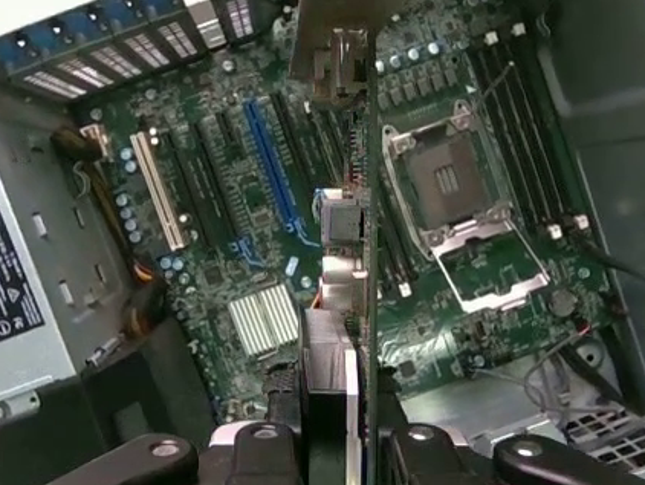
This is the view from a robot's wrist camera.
1. How far off is the green motherboard at column 254, row 222 from the point at column 343, row 299, in m? Number only.
0.295
2. How far from the camera would you say pixel column 465, row 288 is, in m? Number only.
0.449
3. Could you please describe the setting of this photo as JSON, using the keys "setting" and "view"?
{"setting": "inside an open computer case", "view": "looking in at the components"}
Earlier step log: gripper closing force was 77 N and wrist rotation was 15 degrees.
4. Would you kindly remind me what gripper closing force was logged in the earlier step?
The logged gripper closing force was 77 N.
5. Identify whichever of the green motherboard at column 254, row 222 and the point at column 343, row 299 lies farther from the camera.
green motherboard
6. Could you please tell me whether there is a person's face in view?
No, there isn't.
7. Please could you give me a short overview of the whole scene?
The photo looks into an open computer, with a green circuit board holding slots, a silver heatsink and a processor socket. Black gripper fingers at the bottom are around a circuit board seen edge-on, which runs up the middle of the view. Cables and metal panels can be seen around the sides.
